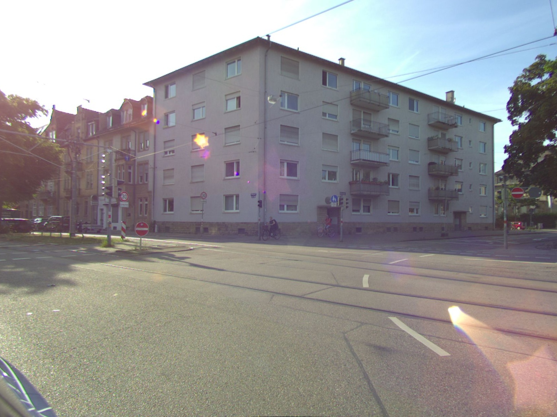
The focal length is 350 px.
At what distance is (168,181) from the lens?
117 ft

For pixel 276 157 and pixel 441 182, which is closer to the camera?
pixel 276 157

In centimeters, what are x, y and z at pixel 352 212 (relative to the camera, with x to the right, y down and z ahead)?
(730, 35, 3380)

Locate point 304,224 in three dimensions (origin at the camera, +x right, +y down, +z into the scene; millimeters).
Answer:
(2287, 1366, 30330)

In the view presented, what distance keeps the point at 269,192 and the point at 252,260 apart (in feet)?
56.1

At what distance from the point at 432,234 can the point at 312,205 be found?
1472 centimetres

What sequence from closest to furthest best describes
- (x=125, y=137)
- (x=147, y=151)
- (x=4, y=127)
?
1. (x=4, y=127)
2. (x=147, y=151)
3. (x=125, y=137)

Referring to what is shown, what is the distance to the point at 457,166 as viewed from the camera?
41047mm

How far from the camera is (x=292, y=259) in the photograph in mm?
12469

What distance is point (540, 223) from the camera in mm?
59201

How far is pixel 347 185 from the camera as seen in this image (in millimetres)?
33243

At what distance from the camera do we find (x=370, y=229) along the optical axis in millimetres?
34725

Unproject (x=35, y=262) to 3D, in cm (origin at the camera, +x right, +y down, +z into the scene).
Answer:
(-754, 165, 1112)

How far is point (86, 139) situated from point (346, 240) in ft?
127

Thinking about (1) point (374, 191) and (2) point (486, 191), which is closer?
(1) point (374, 191)

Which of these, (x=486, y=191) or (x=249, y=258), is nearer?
(x=249, y=258)

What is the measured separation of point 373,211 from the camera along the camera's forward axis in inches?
1374

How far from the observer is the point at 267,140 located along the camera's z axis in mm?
28644

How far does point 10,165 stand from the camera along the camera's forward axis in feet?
92.5

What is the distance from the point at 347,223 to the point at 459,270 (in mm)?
23779

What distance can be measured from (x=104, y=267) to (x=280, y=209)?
66.7 ft

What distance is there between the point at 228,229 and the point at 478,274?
23221 mm

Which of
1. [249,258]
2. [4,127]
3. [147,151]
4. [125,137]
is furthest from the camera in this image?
[125,137]
